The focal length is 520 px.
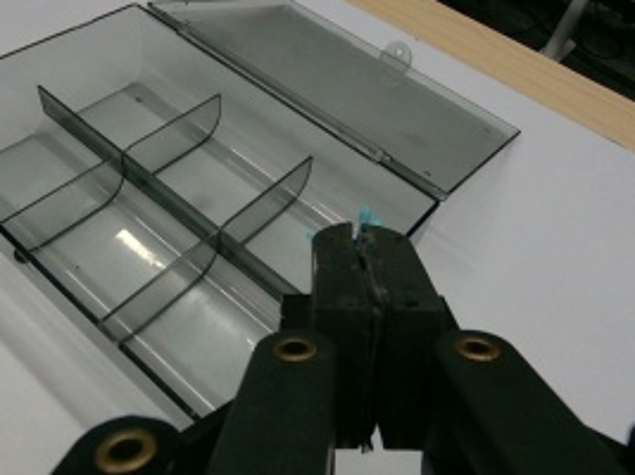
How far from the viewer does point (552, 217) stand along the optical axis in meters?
0.27

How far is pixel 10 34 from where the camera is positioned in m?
0.30

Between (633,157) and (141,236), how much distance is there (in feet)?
0.93

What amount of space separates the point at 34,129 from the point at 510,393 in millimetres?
258

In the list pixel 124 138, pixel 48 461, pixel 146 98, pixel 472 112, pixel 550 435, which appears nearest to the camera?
pixel 550 435

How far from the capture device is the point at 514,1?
1.69 m

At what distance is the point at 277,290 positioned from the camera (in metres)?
0.21

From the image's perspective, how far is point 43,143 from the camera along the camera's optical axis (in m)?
0.25

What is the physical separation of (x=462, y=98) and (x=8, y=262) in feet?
0.86

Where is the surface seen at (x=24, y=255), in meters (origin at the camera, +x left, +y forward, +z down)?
(0.093, 0.164, 0.006)

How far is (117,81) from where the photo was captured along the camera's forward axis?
0.27 meters

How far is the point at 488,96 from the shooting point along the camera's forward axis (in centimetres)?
32.6

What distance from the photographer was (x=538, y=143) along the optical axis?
306mm

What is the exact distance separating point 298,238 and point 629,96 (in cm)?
161.2

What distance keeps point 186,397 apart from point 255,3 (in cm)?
27.3

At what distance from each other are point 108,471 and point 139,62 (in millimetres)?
263

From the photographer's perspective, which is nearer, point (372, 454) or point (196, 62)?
point (372, 454)

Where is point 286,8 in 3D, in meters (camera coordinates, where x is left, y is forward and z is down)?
(0.021, 0.353, -0.157)

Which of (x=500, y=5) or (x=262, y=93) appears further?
(x=500, y=5)

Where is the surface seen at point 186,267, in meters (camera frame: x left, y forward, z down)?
(0.050, 0.199, 0.011)

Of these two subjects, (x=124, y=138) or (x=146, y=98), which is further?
(x=146, y=98)

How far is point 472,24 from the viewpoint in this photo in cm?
41.9

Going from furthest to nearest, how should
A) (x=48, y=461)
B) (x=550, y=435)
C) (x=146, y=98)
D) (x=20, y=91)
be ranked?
(x=146, y=98) > (x=20, y=91) > (x=48, y=461) > (x=550, y=435)
